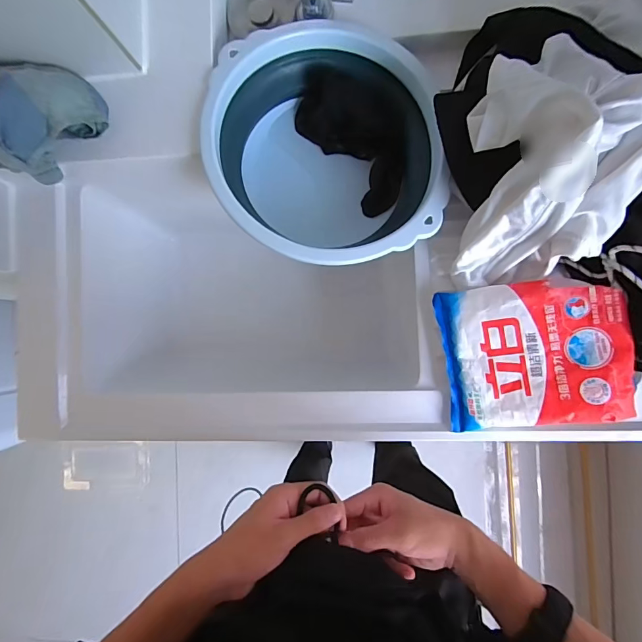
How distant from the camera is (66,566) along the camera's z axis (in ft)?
6.350

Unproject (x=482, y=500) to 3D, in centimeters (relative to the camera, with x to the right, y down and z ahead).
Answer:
(51.1, 56.7, 130.8)

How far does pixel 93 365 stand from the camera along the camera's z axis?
58.9 centimetres

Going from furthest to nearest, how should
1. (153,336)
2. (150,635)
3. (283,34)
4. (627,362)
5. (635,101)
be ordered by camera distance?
1. (153,336)
2. (283,34)
3. (627,362)
4. (635,101)
5. (150,635)

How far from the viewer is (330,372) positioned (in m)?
0.858

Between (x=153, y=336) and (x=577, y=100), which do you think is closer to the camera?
(x=577, y=100)

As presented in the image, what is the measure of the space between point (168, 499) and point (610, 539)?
141.8 cm

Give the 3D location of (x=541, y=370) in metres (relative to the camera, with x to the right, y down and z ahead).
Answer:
(0.242, 0.054, 0.455)

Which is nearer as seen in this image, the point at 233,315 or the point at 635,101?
the point at 635,101

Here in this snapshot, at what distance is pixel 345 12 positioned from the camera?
53.7cm

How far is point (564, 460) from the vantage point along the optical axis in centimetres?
131.0

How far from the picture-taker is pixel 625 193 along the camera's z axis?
0.374 meters

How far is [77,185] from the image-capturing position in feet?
1.813

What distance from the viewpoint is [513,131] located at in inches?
16.05

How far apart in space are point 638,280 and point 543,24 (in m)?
0.305

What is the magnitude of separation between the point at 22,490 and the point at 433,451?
1838 mm

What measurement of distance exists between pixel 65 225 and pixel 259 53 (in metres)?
0.334

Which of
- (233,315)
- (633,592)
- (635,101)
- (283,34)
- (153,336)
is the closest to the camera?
(635,101)

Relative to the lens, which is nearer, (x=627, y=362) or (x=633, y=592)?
(x=627, y=362)

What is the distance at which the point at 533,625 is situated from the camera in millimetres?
366

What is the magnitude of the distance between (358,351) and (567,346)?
1.473 feet

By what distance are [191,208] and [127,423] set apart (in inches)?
14.32

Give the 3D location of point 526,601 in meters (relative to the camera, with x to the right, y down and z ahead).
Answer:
(0.187, 0.255, 0.375)
